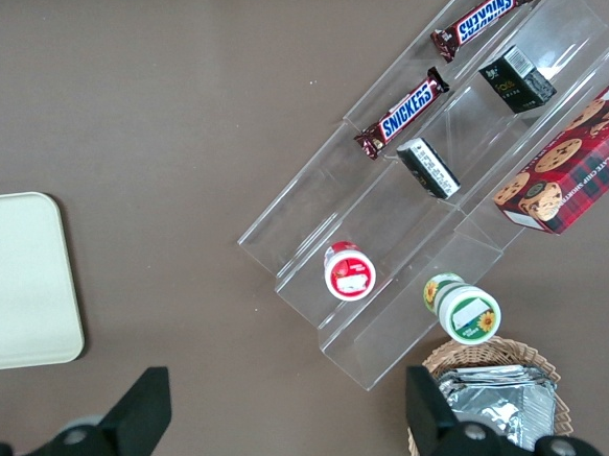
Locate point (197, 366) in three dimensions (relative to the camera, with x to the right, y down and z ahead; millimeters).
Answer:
(-160, 209, 629)

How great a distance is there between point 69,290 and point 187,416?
256 millimetres

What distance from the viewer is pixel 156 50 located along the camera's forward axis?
56.1cm

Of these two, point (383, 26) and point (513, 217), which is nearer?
point (513, 217)

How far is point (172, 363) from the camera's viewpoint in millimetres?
644

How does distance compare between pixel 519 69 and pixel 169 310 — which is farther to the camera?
pixel 169 310

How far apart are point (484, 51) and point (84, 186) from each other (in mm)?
560

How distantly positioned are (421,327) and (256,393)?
0.284 m

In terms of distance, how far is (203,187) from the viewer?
59.0cm

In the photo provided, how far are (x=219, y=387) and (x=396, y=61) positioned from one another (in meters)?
0.539

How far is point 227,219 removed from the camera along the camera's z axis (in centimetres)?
59.7

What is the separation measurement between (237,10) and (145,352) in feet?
1.647

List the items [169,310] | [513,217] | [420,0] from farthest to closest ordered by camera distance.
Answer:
1. [169,310]
2. [420,0]
3. [513,217]

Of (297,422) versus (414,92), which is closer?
(414,92)

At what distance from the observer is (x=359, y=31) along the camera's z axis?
22.06 inches

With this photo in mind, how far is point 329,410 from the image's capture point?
639 mm

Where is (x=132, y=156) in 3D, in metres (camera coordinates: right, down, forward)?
(-0.238, -0.100, 0.583)

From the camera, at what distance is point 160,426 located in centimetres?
13.3

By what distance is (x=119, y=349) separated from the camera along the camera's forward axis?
2.063 feet

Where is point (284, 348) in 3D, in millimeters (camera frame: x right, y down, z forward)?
(-30, 181, 624)

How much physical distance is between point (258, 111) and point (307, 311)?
0.945 ft

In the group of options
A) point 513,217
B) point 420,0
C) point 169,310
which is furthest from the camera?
point 169,310

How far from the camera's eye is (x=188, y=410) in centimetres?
63.8
